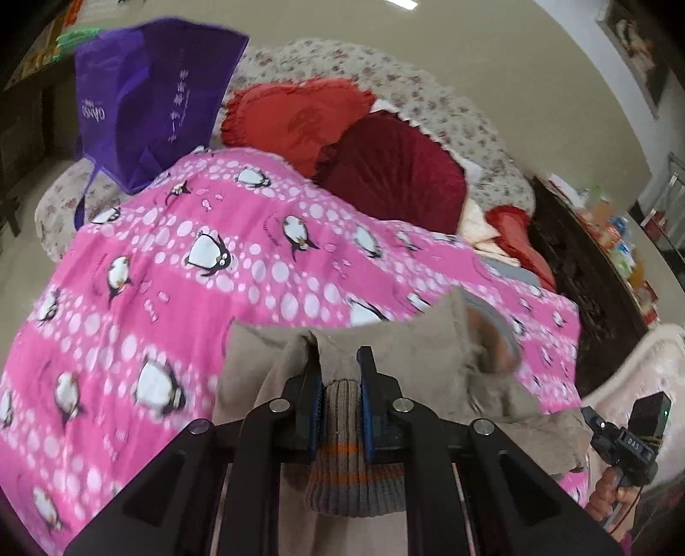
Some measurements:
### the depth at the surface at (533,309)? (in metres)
0.512 metres.

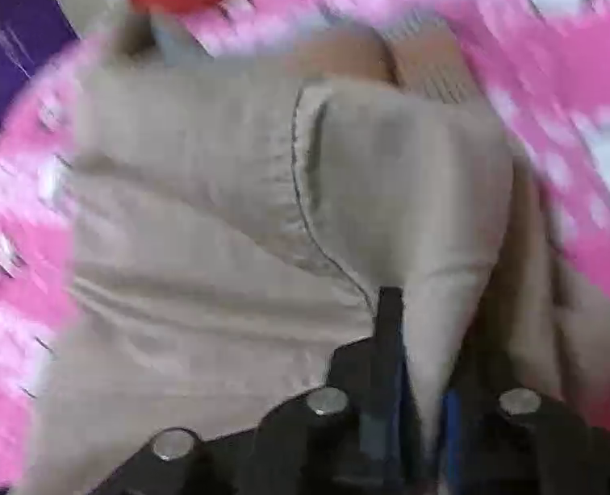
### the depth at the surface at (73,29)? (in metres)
0.696 metres.

